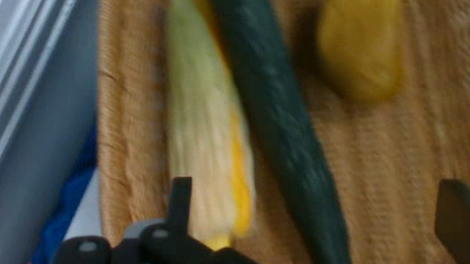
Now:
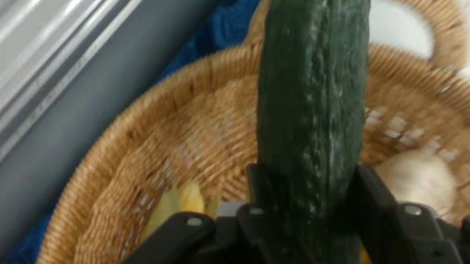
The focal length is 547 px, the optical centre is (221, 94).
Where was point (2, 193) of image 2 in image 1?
[61, 87]
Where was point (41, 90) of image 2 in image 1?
out of view
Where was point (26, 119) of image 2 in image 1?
[62, 15]
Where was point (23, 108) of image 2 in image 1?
[56, 5]
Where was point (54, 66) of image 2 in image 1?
out of view
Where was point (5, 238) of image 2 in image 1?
[75, 130]
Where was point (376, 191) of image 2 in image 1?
on the gripper
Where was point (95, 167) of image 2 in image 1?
out of view
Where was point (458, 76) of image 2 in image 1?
out of view
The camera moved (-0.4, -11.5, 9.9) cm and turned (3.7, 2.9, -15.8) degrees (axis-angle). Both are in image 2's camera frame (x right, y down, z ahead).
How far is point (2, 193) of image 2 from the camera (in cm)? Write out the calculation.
Match in image 1: (61, 87)
Lens distortion: small
With the camera's turn undone = (61, 87) rotated by (-3.7, -2.9, 15.8) degrees = (34, 74)
Parallax in y = 74 − 193 = -119 px
Pixels from centre = 74 − 94 = -20 px
Depth = (focal length × move down − pixels from centre × move ahead) / parallax = (547 × (-11.5) − (-20) × 9.9) / (-119) = (-6290.5 − (-198)) / (-119) = -6092.5 / (-119) = 51.2 cm
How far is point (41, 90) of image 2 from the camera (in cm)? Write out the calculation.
Match in image 1: out of view, so can't triangulate
Depth by eye ≈ 47.6 cm
